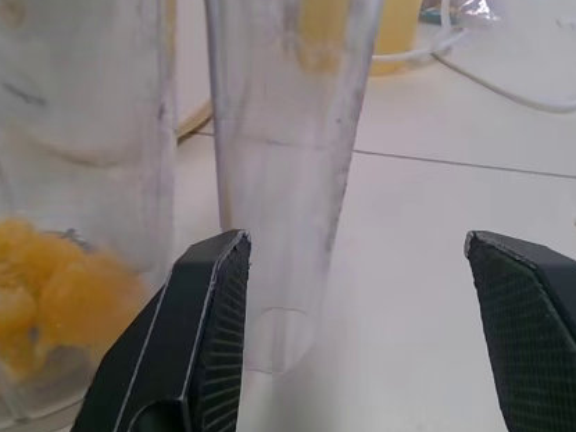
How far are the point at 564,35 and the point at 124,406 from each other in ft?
1.759

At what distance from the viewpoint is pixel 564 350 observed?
6.7 centimetres

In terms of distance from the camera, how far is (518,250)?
85mm

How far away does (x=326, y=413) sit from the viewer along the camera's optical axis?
18.4cm

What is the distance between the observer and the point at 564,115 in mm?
377

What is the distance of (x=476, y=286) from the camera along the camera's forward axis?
0.326 feet

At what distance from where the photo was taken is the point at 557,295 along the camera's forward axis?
0.072 m

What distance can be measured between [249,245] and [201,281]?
0.028m

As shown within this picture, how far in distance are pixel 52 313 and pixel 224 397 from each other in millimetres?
102

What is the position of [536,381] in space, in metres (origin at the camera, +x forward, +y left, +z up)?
(0.074, -0.033, -0.022)

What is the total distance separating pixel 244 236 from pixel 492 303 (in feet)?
0.141

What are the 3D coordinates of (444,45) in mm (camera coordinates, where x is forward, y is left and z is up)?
(444, -127, 138)

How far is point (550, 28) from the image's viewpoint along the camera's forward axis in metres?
0.500

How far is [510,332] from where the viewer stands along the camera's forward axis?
0.084m

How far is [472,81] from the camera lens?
15.93 inches

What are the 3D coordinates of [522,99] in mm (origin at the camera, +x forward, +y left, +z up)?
(383, -163, 81)

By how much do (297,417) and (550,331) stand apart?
126 mm
